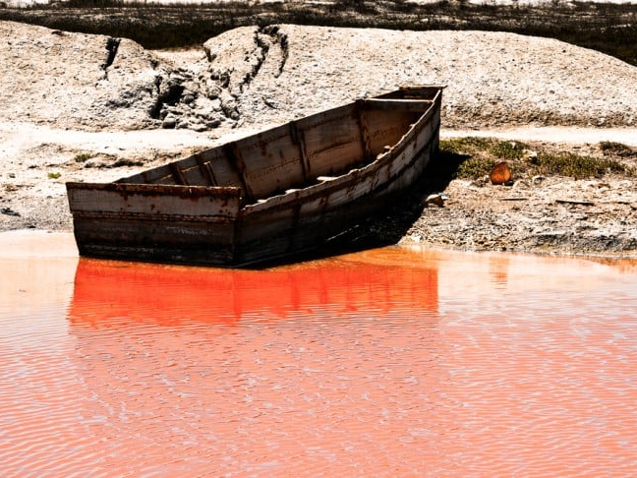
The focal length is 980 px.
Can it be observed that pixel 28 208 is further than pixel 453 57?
No

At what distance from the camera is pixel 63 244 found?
1529cm

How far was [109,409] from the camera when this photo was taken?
8.18m

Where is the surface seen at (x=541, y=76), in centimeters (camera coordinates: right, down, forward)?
(533, -389, 2347)

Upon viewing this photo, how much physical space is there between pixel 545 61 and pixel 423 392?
1714 cm

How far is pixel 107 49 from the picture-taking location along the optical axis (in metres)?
25.1

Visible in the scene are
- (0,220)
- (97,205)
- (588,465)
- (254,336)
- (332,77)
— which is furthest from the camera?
(332,77)

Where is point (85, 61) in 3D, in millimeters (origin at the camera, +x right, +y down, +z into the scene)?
(-5784, -4396, 24440)

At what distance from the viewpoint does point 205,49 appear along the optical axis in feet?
86.4

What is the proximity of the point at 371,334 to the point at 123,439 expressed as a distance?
3.62m

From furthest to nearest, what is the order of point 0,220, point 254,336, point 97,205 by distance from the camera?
point 0,220 > point 97,205 > point 254,336

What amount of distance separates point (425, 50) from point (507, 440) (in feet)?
59.3

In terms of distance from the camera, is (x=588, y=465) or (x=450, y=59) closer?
(x=588, y=465)

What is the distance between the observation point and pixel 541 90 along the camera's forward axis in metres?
23.0

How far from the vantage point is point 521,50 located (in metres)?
24.6

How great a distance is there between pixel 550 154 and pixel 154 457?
13370 millimetres

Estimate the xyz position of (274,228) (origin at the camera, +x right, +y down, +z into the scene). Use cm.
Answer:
(-62, -15, 1389)

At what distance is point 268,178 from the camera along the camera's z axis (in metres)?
16.2

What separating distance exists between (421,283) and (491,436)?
544cm

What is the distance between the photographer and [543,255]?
586 inches

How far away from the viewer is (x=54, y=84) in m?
23.7

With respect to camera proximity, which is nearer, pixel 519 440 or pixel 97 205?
pixel 519 440

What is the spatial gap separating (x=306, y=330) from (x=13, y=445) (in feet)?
12.8
